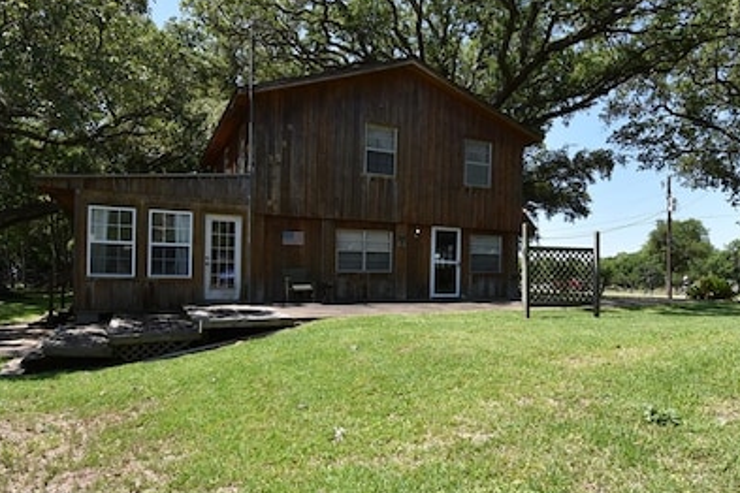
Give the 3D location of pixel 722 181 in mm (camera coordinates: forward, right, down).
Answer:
(26457, 16215, -2959)

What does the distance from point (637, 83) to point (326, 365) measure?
23.3 metres

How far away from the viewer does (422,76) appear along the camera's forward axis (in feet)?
54.2

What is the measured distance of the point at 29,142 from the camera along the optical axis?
26.2 meters

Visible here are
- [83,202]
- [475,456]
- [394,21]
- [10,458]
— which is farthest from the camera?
[394,21]

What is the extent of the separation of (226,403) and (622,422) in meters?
3.86

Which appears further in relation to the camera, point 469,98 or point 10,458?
point 469,98

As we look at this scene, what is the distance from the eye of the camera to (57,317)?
1496 cm

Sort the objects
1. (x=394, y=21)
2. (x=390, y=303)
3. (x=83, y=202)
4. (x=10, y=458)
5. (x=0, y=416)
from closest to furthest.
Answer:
(x=10, y=458), (x=0, y=416), (x=83, y=202), (x=390, y=303), (x=394, y=21)

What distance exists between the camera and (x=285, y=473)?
164 inches

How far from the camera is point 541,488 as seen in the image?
3465 millimetres

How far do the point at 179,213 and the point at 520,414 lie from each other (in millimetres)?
10818

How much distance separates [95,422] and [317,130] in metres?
10.3

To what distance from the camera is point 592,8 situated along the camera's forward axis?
69.0ft

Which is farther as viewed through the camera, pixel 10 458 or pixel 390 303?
pixel 390 303

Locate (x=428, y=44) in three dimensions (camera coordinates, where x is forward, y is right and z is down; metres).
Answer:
(25.00, 2.49, -8.37)

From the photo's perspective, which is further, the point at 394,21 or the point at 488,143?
the point at 394,21

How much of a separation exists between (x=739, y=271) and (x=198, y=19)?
201 ft

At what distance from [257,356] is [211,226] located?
662 cm

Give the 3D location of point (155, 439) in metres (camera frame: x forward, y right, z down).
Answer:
(5.39, -1.95, 1.77)

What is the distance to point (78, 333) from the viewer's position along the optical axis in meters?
10.5

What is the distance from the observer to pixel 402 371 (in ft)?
20.6

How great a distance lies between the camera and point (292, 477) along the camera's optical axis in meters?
4.08
